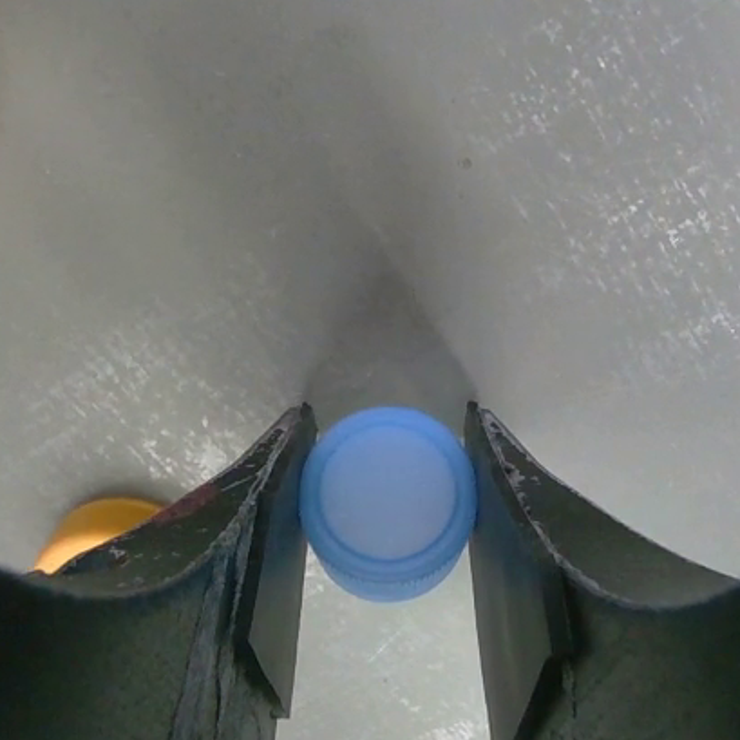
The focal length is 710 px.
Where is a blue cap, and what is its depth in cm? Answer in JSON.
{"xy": [388, 478], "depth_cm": 12.2}
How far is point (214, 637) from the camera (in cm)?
6.5
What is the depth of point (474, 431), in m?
0.134
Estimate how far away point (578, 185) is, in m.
0.136
